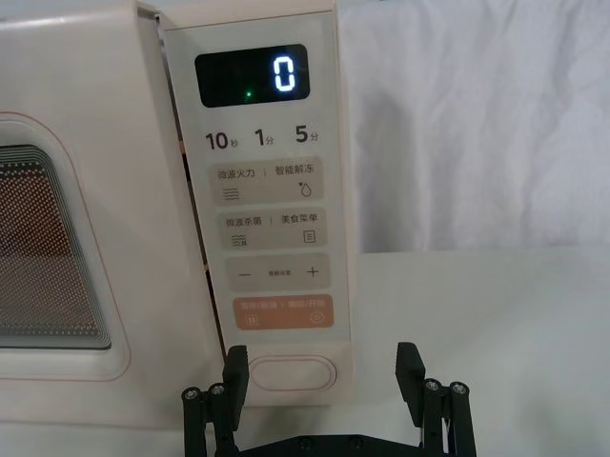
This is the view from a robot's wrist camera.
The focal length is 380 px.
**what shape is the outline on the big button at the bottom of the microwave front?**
A wide rounded oval

**what depth is the control panel seen at (x=275, y=171) at
Answer in centimetres.**
19.1

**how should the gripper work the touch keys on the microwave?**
Press one key gently with a closed fingertip, keeping clear of its neighbours.

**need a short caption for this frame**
A robot gripper in front of a pale microwave's control panel, with a white cloth behind.

